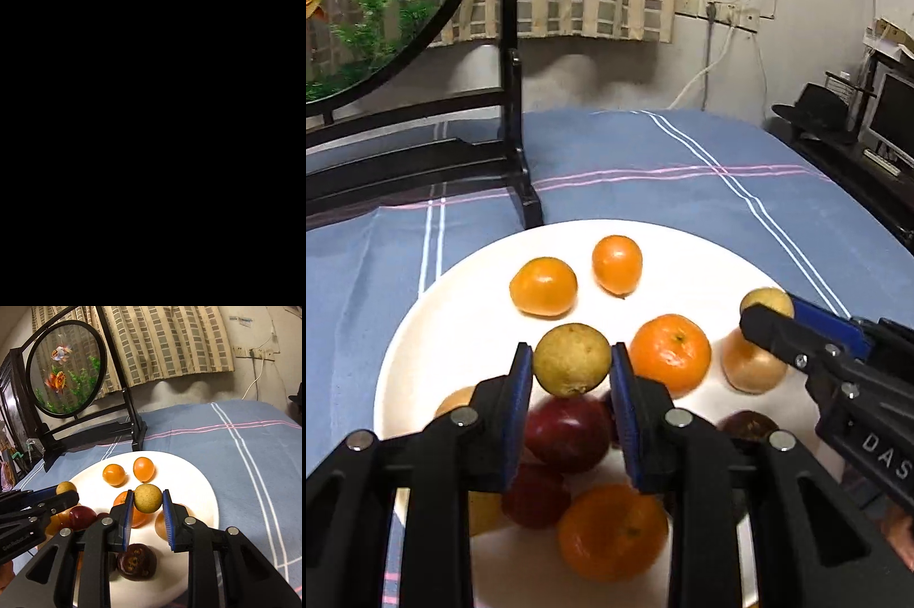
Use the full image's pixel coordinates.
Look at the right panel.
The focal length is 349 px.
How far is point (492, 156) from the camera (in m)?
0.316
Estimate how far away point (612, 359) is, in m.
0.112
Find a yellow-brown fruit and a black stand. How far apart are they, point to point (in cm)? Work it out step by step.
Yellow-brown fruit: at (573, 366), depth: about 10.5 cm
Black stand: at (371, 174), depth: about 28.5 cm
Offset across the image: about 22.2 cm
Depth offset = 28.5 - 10.5 = 18.0 cm
Distance = sqrt(offset across the image^2 + depth offset^2) = sqrt(22.2^2 + 18.0^2) = 28.6 cm
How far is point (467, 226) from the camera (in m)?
0.303
